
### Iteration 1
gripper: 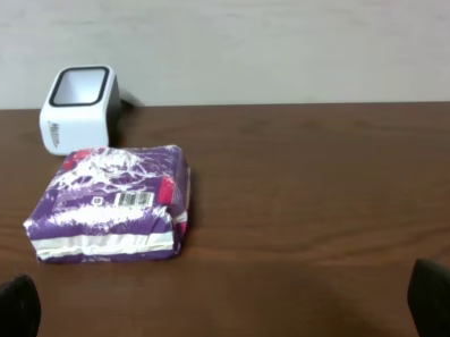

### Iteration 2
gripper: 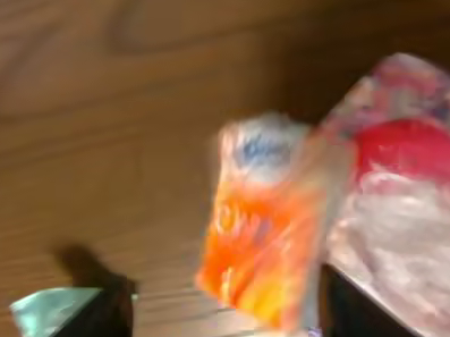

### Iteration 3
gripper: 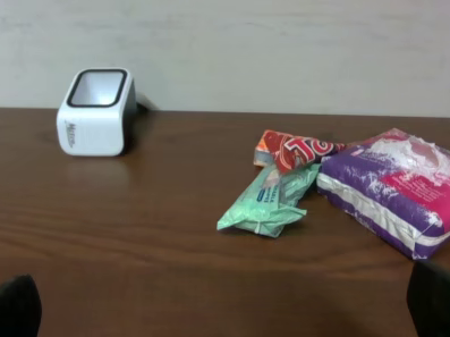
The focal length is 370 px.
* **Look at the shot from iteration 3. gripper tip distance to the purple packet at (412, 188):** 11.4 inches
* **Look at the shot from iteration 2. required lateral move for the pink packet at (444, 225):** right
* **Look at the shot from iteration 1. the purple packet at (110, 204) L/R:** left
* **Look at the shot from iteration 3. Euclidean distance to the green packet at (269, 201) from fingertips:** 10.1 inches
